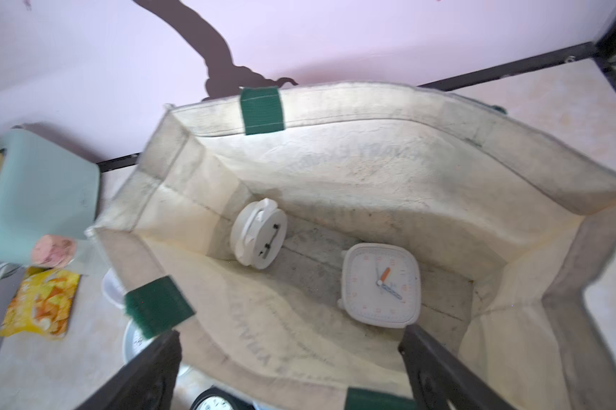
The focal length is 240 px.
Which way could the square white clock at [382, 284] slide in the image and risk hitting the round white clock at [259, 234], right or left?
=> left
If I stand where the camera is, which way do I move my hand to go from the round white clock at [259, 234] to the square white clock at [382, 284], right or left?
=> right
